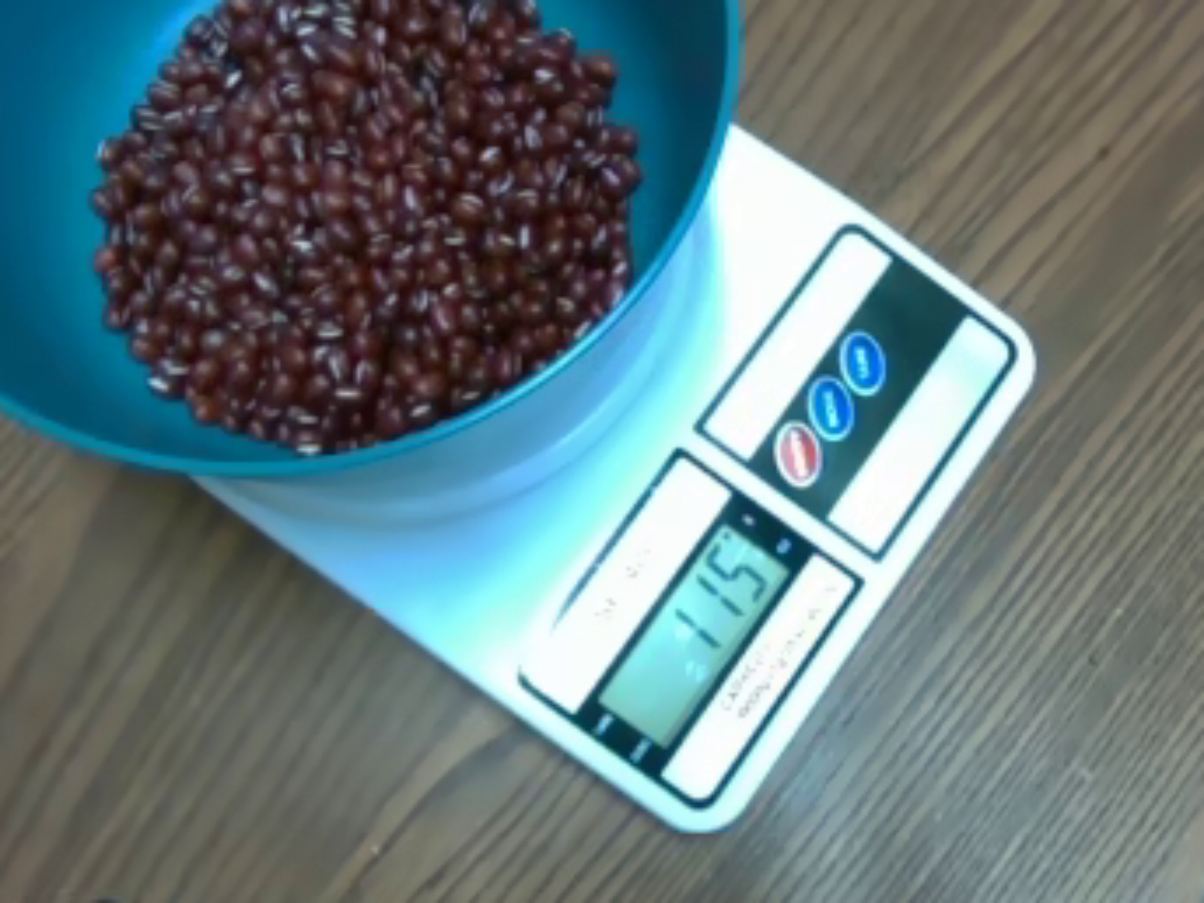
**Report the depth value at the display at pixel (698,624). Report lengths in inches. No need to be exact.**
Approximately 11 in.

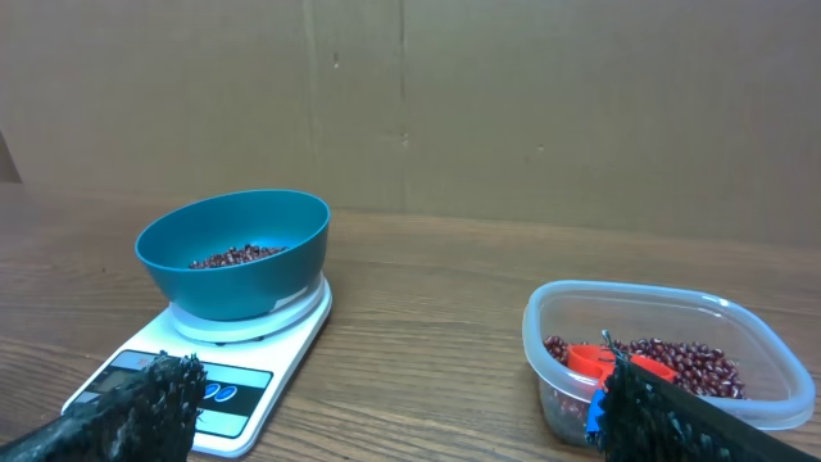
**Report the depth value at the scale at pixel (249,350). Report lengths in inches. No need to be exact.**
Approximately 13 in.

